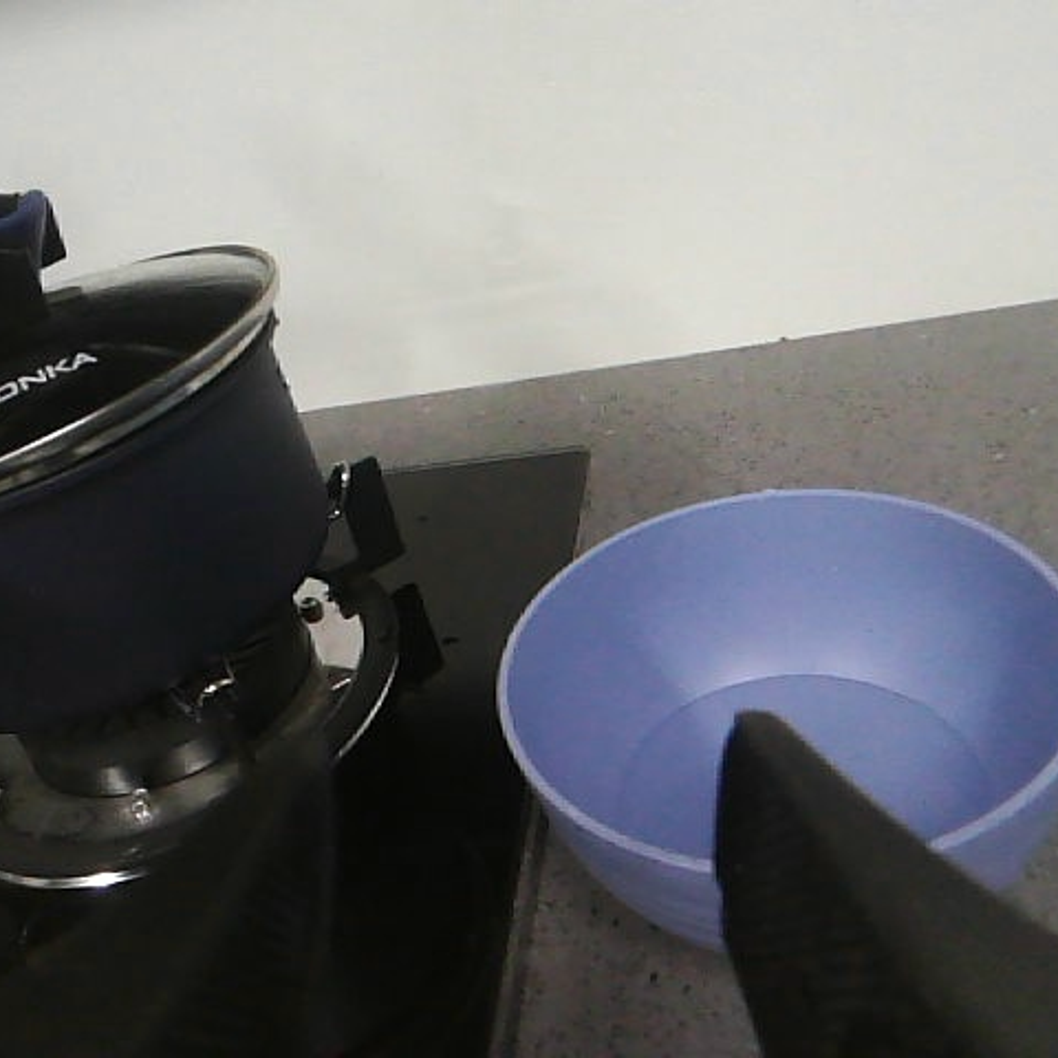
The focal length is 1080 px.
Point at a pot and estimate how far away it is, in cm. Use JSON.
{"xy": [67, 516], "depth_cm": 30.1}
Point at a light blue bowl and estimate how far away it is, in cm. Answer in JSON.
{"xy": [929, 655], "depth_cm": 33.3}
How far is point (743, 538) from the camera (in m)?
0.36
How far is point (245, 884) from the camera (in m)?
0.08
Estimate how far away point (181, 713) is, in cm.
36.5
